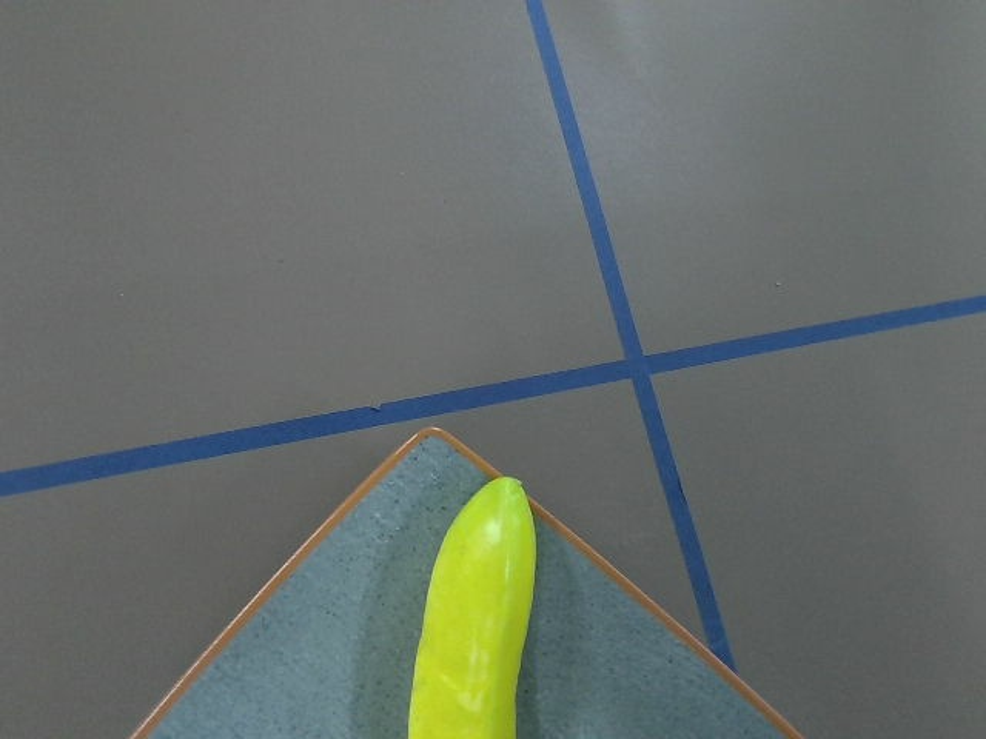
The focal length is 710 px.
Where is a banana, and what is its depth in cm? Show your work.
Pixel: (481, 588)
Endpoints: (425, 603), (529, 616)
Size in the image = sqrt((529 - 425)^2 + (616 - 603)^2) = 105 px
Physical size ≈ 3.7 cm
Depth = focal length * physical size / size in the image = 710 * 3.7 / 105 = 25.0 cm
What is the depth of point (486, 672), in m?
0.242
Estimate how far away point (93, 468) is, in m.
0.305
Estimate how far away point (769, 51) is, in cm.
44.6
